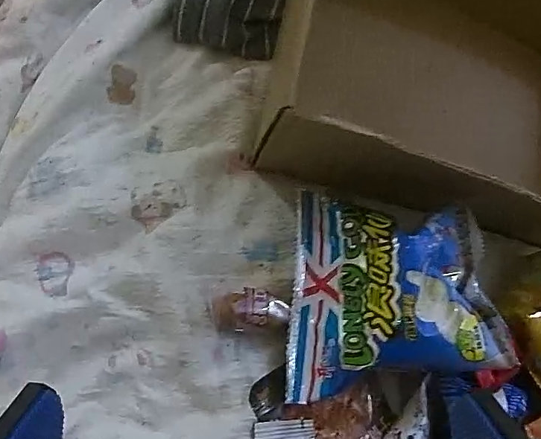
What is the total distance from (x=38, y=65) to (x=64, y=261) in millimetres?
149

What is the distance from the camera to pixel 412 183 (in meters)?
0.23

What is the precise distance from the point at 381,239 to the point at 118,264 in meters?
0.13

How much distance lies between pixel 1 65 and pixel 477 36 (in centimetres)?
35.7

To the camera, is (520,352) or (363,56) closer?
(520,352)

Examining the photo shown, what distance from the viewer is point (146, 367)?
20.8 centimetres

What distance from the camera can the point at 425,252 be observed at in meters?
0.19

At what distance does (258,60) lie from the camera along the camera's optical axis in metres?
0.30

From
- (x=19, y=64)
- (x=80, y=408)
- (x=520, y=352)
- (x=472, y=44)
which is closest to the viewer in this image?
(x=80, y=408)

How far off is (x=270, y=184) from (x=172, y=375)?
4.63 inches

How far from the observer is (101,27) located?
290 millimetres

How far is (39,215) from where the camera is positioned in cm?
23.0

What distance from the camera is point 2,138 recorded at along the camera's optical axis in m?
0.26

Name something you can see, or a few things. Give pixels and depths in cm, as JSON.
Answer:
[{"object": "bed", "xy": [72, 242], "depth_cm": 22.6}, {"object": "cardboard box", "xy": [473, 197], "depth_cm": 22.4}, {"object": "blue packet", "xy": [382, 303], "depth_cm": 19.0}]

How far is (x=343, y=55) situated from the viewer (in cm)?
29.9

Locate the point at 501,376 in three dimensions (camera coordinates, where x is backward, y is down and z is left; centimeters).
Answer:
(-20.5, 7.8, -12.0)

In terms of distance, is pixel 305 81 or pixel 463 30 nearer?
pixel 305 81

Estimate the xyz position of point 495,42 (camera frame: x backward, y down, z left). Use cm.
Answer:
(-32.8, -14.9, -18.5)
